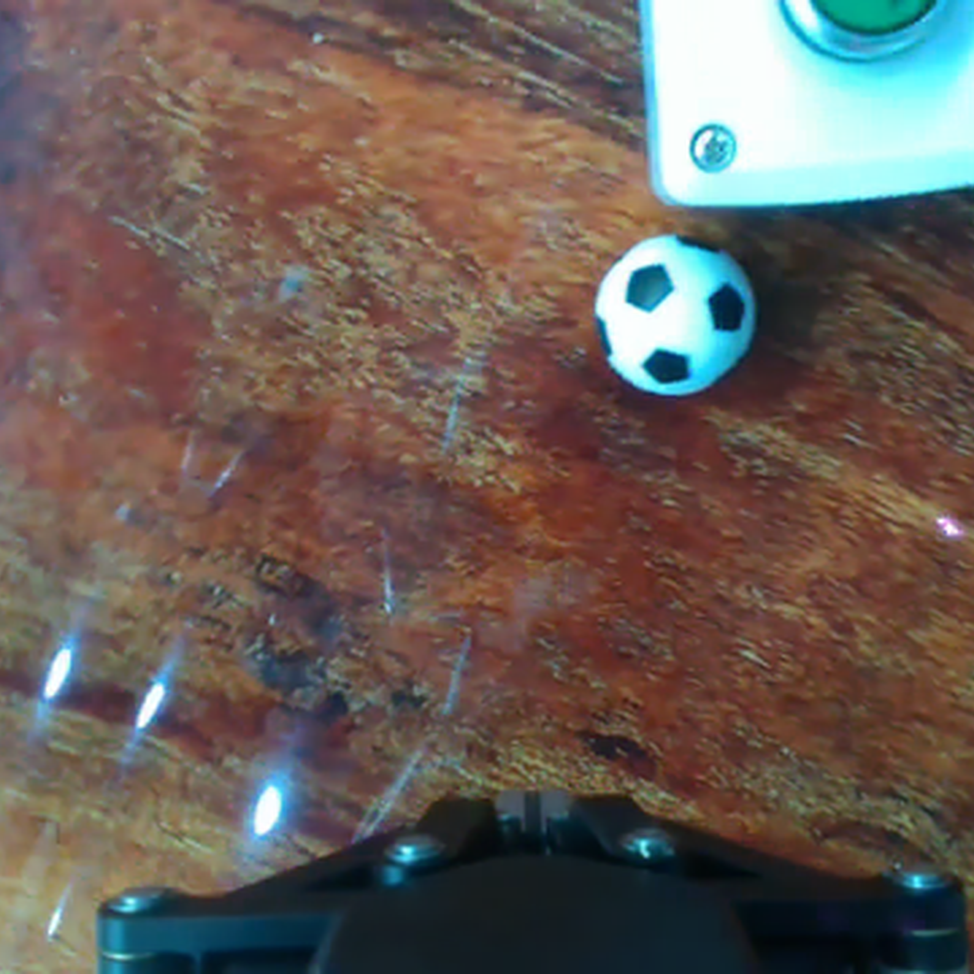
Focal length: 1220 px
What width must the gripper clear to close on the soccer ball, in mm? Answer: 35 millimetres.
